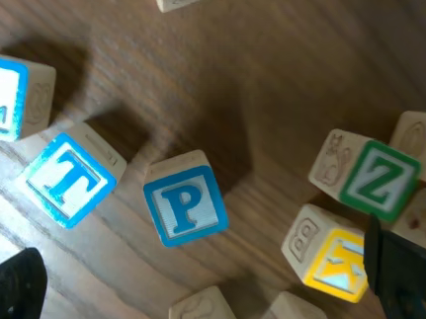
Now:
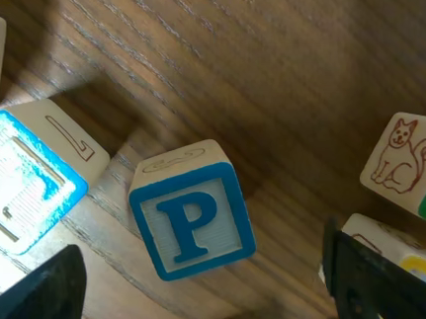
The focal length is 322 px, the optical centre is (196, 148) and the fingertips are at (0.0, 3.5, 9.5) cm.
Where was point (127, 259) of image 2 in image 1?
[137, 239]
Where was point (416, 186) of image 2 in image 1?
[339, 180]
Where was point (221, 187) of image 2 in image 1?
[203, 181]
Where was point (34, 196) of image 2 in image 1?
[80, 188]
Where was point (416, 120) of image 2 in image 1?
[341, 135]
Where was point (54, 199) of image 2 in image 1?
[93, 190]
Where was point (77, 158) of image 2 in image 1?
[107, 163]
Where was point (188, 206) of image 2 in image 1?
[182, 194]
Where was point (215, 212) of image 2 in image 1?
[200, 198]
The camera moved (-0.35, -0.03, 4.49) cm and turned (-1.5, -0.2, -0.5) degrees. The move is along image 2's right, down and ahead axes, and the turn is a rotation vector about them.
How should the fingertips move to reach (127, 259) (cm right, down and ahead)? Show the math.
In image 1: (137, 239)
Lens distortion: small
Without the rotation = (137, 239) rotated by (1.5, 0.2, 0.5) degrees = (138, 229)
Shift in y = 229 - 259 = -30 px
Pixels from centre = 229 - 148 = 81 px
Depth = (focal length * move down - pixels from centre * move ahead) / shift = (322 * (-0.03) - 81 * 4.49) / (-30) = (-9.66 - 363.69) / (-30) = -373.35 / (-30) = 12.4 cm
Right of the camera = (x - centre x) * depth / focal length = (127 - 196) * 12.4 / 322 = -2.7 cm
Down from the camera = (y - centre y) * depth / focal length = (259 - 148) * 12.4 / 322 = 4.3 cm
Offset = (right, down, depth) - fingertips = (-2.7, 4.3, 12.4) - (0.0, 3.5, 9.5) = (-2.7, 0.8, 2.9) cm
Between the fingers? no
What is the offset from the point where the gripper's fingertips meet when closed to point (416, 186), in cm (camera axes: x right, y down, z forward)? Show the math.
In image 1: (339, 180)
Lens distortion: small
Without the rotation = (339, 180) rotated by (1.5, 0.2, 0.5) degrees = (340, 173)
Shift in x = 340 - 416 = -76 px
Pixels from centre = 340 - 196 = 144 px
Depth = (focal length * move right - pixels from centre * move ahead) / shift = (322 * (-0.35) - 144 * 4.49) / (-76) = (-112.7 - 646.56) / (-76) = -759.26 / (-76) = 10.0 cm
Right of the camera = (x - centre x) * depth / focal length = (416 - 196) * 10.0 / 322 = 6.8 cm
Down from the camera = (y - centre y) * depth / focal length = (186 - 148) * 10.0 / 322 = 1.2 cm
Offset = (right, down, depth) - fingertips = (6.8, 1.2, 10.0) - (0.0, 3.5, 9.5) = (6.8, -2.3, 0.5) cm
Between the fingers? no
